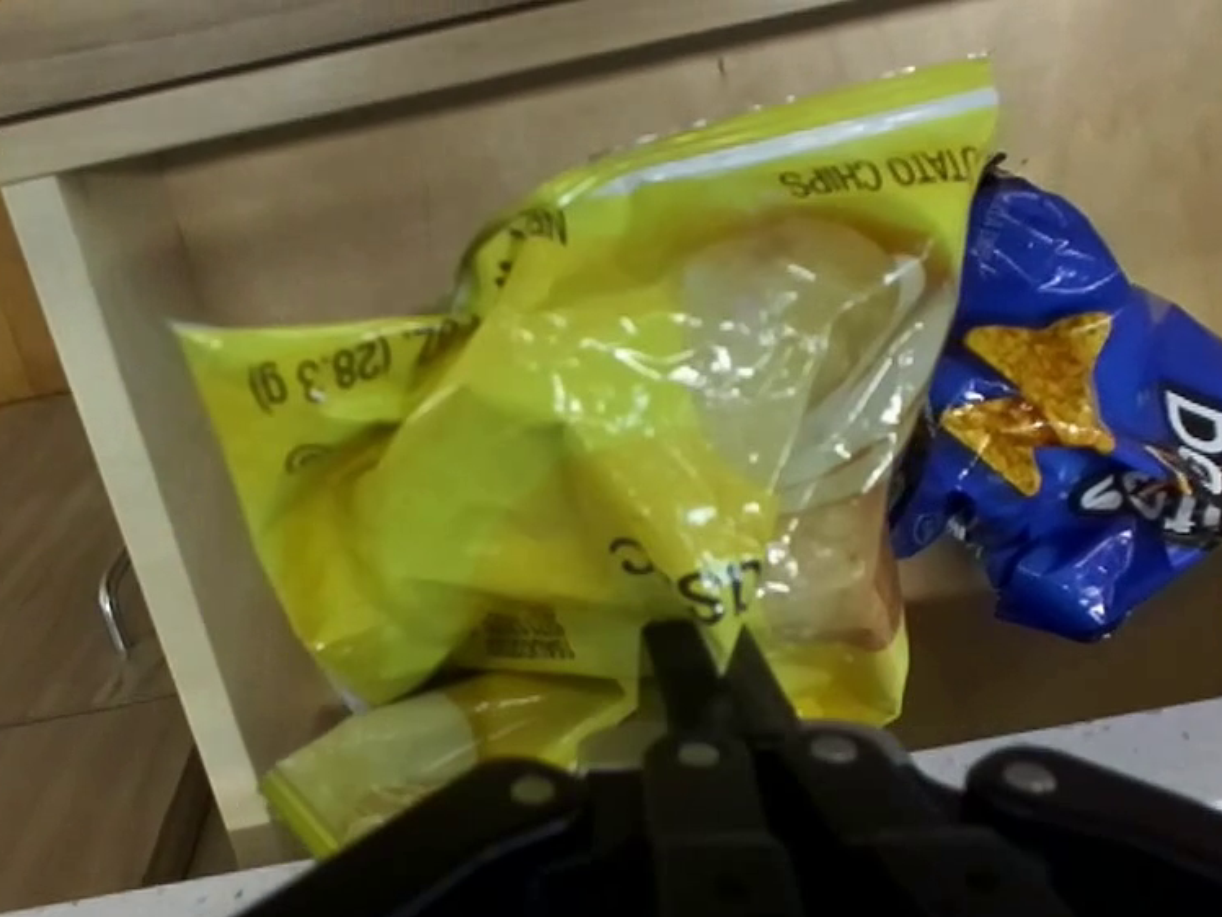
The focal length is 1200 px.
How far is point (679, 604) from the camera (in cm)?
15.2
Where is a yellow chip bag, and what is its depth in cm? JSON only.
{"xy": [547, 467], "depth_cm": 14.6}
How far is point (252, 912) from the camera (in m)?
0.104
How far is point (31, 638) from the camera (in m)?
0.552
